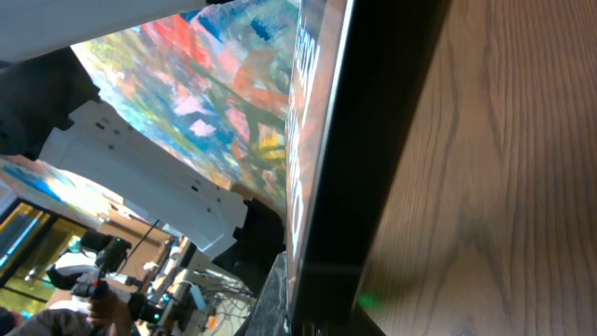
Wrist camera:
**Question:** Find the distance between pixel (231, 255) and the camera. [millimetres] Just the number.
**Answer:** 332

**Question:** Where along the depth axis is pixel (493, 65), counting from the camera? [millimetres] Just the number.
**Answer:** 371

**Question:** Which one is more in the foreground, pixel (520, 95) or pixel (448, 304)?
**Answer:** pixel (448, 304)

